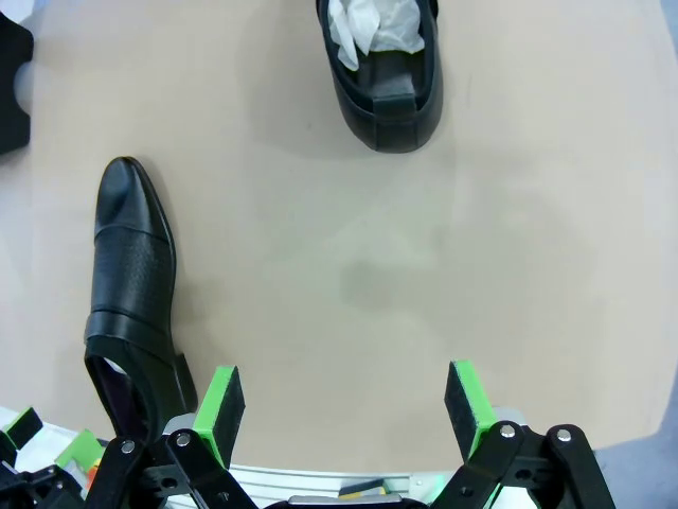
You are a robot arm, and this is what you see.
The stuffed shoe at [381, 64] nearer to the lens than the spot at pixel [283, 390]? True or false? True.
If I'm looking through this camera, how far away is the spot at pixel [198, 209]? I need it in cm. 33.1
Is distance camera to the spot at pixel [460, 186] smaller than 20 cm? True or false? False.
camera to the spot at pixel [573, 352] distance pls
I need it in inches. 12.0
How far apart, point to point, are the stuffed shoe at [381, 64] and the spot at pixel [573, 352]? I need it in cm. 29.5
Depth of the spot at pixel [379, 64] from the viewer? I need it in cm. 22.4
